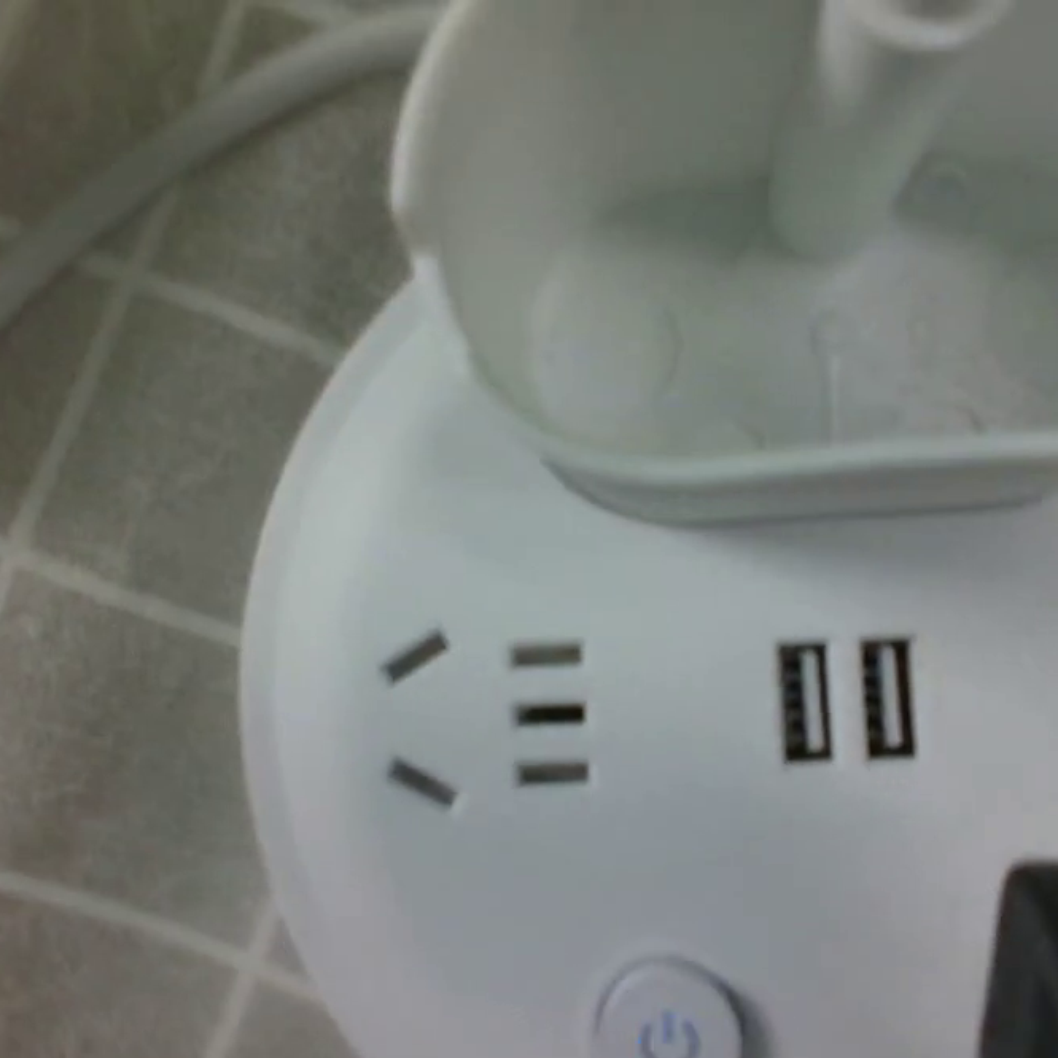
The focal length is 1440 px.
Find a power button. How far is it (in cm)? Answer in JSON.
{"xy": [670, 1036], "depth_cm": 15.2}
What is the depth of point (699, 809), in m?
0.153
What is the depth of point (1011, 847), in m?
0.150
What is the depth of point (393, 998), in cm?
15.8
